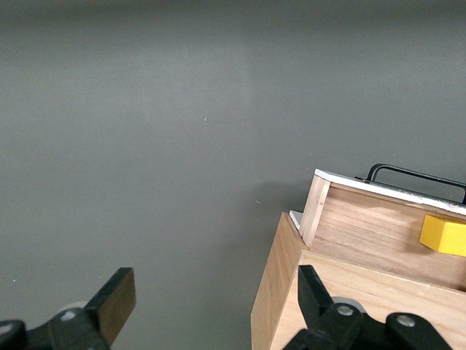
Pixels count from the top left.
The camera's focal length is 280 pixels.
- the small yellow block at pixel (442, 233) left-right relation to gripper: right
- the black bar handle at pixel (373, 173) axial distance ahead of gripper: 12.4 inches
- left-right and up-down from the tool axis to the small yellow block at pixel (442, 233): 13.0 inches right, 1.8 inches down
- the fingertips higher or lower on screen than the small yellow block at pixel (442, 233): lower
